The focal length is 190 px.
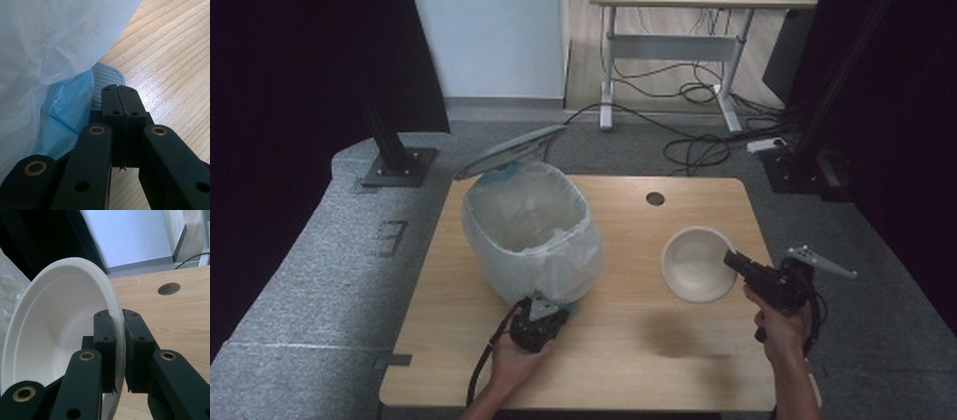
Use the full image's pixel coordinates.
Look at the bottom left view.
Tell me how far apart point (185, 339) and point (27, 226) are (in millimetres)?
1608

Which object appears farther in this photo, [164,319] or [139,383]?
[164,319]

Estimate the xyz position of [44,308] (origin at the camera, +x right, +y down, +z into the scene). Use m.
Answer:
(-0.064, -0.007, 0.197)

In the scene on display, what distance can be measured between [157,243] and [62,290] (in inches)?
67.99

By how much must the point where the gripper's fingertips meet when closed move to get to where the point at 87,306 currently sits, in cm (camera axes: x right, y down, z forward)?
(-2.3, -1.4, 7.0)

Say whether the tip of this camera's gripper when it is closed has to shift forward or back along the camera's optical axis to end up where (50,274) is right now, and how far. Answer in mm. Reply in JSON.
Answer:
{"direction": "forward", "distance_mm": 69}

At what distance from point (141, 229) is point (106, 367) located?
5.951 feet

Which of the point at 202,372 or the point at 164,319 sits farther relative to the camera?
the point at 164,319

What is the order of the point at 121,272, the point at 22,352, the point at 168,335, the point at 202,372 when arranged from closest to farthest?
the point at 22,352
the point at 202,372
the point at 168,335
the point at 121,272

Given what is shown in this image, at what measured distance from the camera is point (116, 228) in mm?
1774

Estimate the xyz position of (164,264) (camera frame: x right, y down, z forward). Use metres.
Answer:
(0.563, -0.474, 1.806)

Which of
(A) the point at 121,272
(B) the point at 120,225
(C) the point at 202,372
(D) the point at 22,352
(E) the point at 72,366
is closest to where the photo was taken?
(E) the point at 72,366

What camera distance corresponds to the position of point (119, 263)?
2.020 meters

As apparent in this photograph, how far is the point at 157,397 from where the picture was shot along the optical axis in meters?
0.072

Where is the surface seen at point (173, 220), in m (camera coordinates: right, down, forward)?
(0.642, -0.890, 1.791)

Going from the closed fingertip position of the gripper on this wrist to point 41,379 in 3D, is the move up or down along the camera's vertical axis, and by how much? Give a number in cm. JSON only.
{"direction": "down", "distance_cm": 5.7}

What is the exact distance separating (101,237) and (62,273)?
1871 millimetres

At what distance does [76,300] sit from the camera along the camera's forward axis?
0.185 m

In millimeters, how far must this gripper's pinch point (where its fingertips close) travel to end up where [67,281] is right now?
89

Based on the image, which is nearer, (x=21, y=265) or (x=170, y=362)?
(x=170, y=362)

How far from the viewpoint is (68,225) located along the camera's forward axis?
1431 millimetres

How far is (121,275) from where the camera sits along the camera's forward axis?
1999mm

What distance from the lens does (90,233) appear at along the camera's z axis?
1.913m

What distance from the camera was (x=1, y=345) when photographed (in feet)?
0.918

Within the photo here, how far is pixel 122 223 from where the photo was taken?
1.716 metres

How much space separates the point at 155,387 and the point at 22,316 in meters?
0.165

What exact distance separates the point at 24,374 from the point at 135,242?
1.806 m
